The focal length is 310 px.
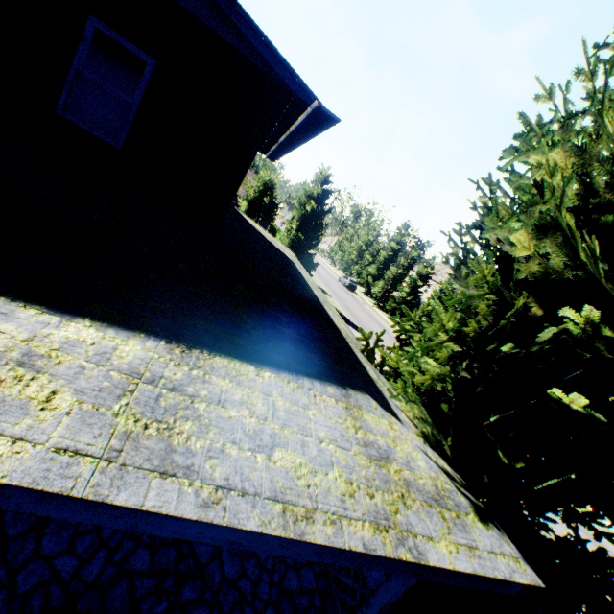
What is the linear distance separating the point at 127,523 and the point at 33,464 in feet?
2.49

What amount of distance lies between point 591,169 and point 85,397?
20.1 feet

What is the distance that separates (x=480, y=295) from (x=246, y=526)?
4548 mm

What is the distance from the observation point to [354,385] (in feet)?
15.8

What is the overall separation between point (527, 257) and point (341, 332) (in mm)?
4360

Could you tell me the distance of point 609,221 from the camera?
369 cm

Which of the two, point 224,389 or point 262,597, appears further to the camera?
point 262,597

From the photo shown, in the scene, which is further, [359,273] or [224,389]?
[359,273]

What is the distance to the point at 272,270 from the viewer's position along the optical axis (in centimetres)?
805

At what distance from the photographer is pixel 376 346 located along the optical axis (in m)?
7.75

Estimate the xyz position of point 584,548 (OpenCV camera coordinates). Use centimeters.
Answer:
(503, 437, 555)

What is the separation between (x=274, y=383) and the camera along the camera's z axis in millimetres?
3783

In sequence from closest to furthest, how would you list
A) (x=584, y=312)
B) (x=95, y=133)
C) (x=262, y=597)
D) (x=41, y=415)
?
(x=41, y=415) < (x=584, y=312) < (x=262, y=597) < (x=95, y=133)

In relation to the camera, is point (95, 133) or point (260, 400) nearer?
point (260, 400)

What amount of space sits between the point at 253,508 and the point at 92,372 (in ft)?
5.70

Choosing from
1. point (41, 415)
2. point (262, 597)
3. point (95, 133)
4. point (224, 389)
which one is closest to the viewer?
point (41, 415)

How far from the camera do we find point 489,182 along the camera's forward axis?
243 inches

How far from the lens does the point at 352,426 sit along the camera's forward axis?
4000 millimetres

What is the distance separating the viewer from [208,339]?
3715 mm

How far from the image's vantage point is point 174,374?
303 centimetres

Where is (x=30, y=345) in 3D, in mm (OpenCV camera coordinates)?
(-2206, 310, 2447)

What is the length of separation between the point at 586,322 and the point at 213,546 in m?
6.21

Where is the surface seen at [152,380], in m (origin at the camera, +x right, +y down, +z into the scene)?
(-1.43, 0.68, 2.84)
